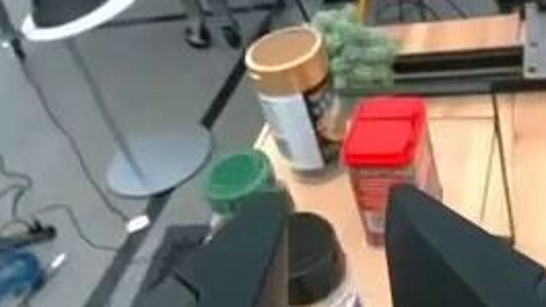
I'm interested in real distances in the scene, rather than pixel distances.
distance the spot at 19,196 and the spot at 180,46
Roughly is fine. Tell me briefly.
Close to 3 feet.
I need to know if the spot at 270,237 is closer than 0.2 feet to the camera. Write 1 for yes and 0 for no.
0
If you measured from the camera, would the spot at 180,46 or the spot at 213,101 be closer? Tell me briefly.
The spot at 213,101 is closer to the camera.
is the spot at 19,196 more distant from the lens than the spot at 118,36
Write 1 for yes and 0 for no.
0
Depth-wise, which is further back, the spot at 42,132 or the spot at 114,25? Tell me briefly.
The spot at 114,25 is more distant.
